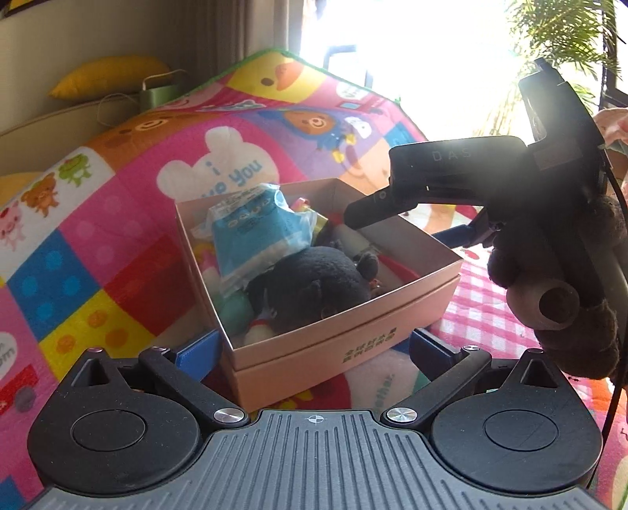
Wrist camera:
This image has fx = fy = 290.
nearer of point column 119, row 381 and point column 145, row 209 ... point column 119, row 381
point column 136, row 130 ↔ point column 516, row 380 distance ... 458 mm
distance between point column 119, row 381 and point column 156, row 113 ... 515 mm
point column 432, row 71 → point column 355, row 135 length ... 1757 mm
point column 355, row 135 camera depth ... 456 mm
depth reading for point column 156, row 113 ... 423 mm
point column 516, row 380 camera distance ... 65 mm
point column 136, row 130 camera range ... 328 mm
